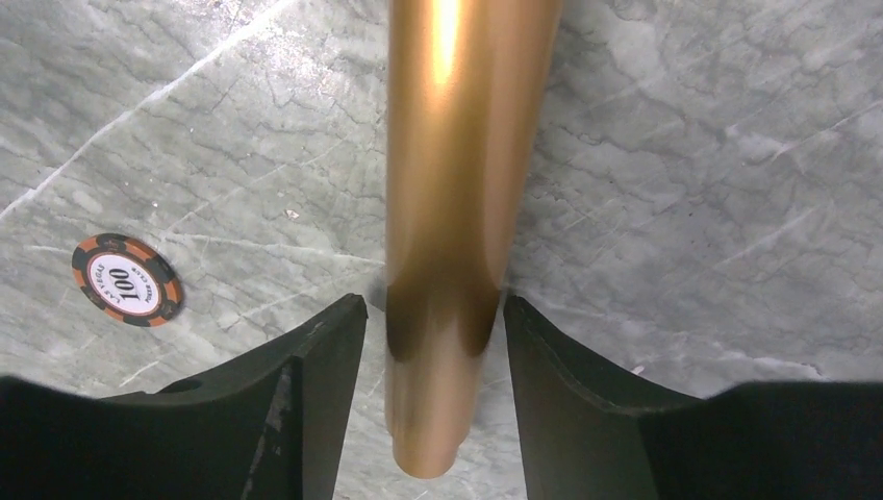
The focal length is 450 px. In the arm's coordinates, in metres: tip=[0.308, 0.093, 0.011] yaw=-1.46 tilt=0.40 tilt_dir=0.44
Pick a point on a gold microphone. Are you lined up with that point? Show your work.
Gold microphone: at (470, 46)
Where the gripper would land: (432, 304)
Error right in the picture ≈ 0.013 m
Error up in the picture ≈ 0.080 m
Picture right, in the arm's axes = (cos(yaw), sin(yaw)) = (cos(-1.46), sin(-1.46)) = (0.111, -0.994)
Picture up, in the arm's axes = (-sin(yaw), cos(yaw)) = (0.994, 0.111)
Move = error right * picture right + error up * picture up = 0.013 * (0.111, -0.994) + 0.080 * (0.994, 0.111) = (0.081, -0.004) m
Goal = tip + move = (0.308, 0.093) + (0.081, -0.004) = (0.389, 0.089) m
Length of the move = sqrt(0.081^2 + (-0.004)^2) = 0.081 m
Lined up (within 0.02 m)? 0.081 >= 0.02, so no
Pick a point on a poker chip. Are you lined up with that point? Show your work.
Poker chip: at (127, 280)
Where the gripper would land: (432, 304)
Error right in the picture ≈ -0.114 m
Error up in the picture ≈ -0.001 m
Picture right, in the arm's axes = (cos(yaw), sin(yaw)) = (cos(-1.46), sin(-1.46)) = (0.111, -0.994)
Picture up, in the arm's axes = (-sin(yaw), cos(yaw)) = (0.994, 0.111)
Move = error right * picture right + error up * picture up = -0.114 * (0.111, -0.994) + (-0.001) * (0.994, 0.111) = (-0.014, 0.113) m
Goal = tip + move = (0.308, 0.093) + (-0.014, 0.113) = (0.294, 0.206) m
Length of the move = sqrt((-0.014)^2 + 0.113^2) = 0.114 m
Lined up (within 0.02 m)? 0.114 >= 0.02, so no
